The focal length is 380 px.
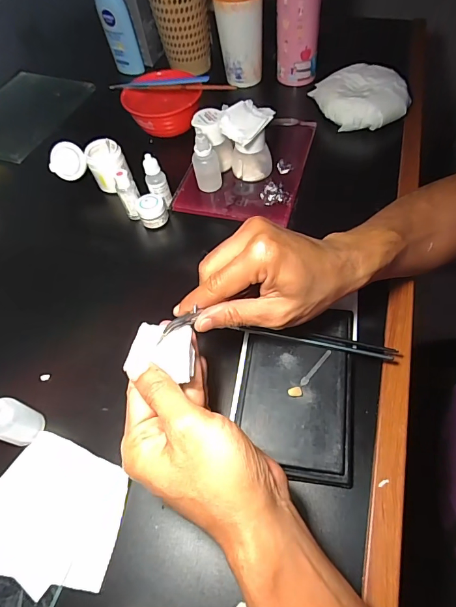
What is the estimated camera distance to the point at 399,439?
29.5 centimetres

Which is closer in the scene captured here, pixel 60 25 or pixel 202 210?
pixel 202 210

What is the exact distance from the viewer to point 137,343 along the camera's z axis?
27.1cm

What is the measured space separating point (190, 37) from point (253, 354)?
52.8 cm

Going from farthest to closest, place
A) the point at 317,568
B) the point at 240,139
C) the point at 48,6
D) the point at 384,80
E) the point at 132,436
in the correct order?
1. the point at 48,6
2. the point at 384,80
3. the point at 240,139
4. the point at 132,436
5. the point at 317,568

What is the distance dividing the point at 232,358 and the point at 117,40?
57.5 cm

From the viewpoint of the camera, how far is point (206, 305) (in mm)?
289

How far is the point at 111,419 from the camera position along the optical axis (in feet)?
1.124

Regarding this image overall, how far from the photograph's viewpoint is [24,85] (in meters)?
0.637

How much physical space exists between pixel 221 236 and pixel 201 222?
1.31 inches

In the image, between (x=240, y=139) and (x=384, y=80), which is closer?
(x=240, y=139)

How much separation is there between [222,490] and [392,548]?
159mm

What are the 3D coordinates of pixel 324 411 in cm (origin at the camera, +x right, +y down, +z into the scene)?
(8.1, 9.1, 30.5)

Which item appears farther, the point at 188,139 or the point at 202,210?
the point at 188,139

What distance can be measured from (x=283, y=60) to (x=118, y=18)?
26.0 cm

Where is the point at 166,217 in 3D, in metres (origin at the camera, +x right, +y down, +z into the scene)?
(-0.071, -0.101, 0.467)

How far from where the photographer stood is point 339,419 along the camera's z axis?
30.0 cm

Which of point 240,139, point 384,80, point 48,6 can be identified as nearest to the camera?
point 240,139

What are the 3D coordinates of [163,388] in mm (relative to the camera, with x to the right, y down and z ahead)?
(-38, 54, 237)

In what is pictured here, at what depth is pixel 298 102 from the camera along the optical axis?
57.3cm

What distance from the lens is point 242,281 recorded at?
0.893 ft

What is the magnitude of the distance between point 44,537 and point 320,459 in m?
0.222

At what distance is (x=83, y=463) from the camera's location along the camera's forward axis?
0.326 meters
